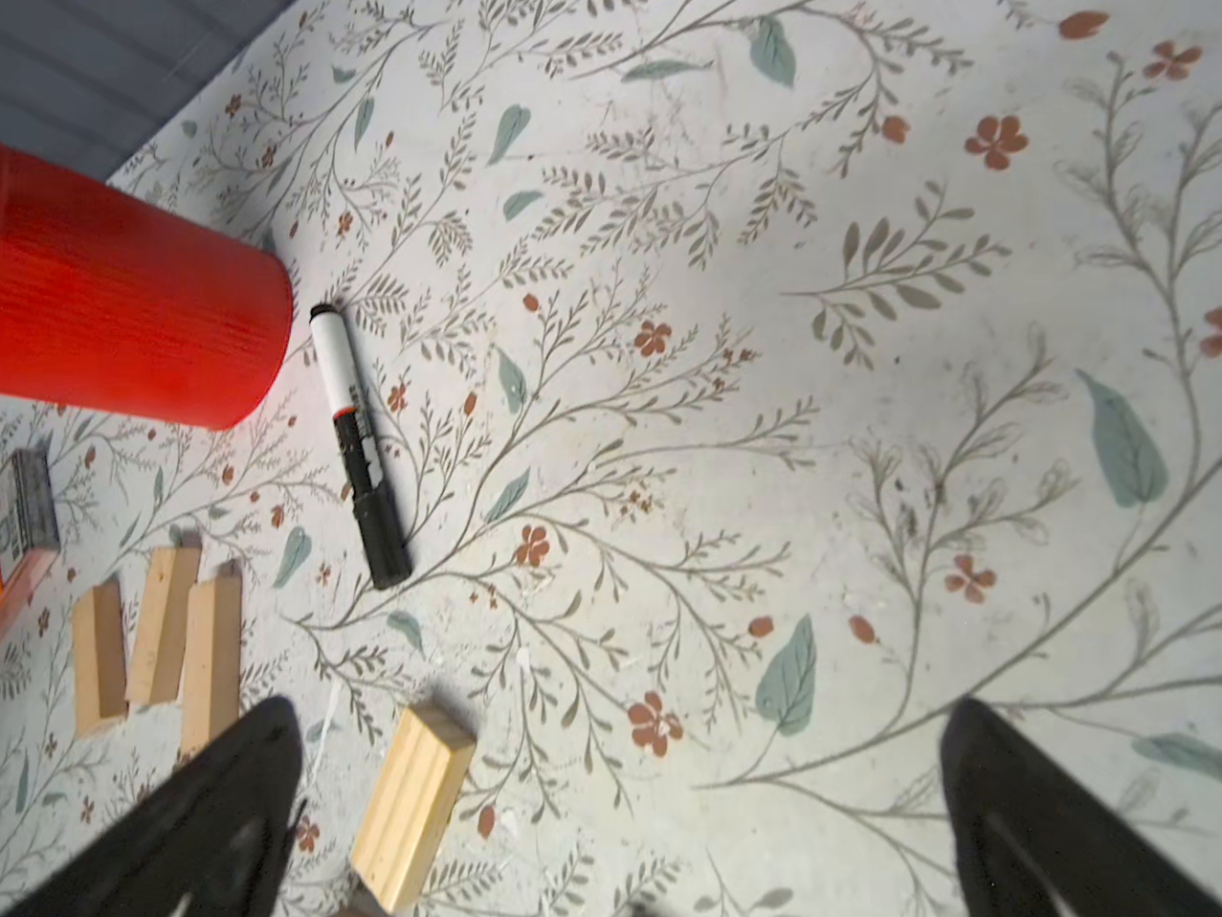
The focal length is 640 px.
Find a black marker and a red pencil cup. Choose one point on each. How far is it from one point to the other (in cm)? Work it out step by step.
Black marker: at (384, 541), depth ≈ 28.1 cm
Red pencil cup: at (58, 294), depth ≈ 27.8 cm
Difference in the image plane ≈ 17.2 cm
Depth difference = 28.1 - 27.8 = 0.3 cm
Straight-line distance = sqrt(difference in the image plane^2 + depth difference^2) = sqrt(17.2^2 + 0.3^2) = 17.2 cm
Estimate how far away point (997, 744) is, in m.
0.083
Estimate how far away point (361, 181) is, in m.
0.364
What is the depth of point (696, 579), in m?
0.219
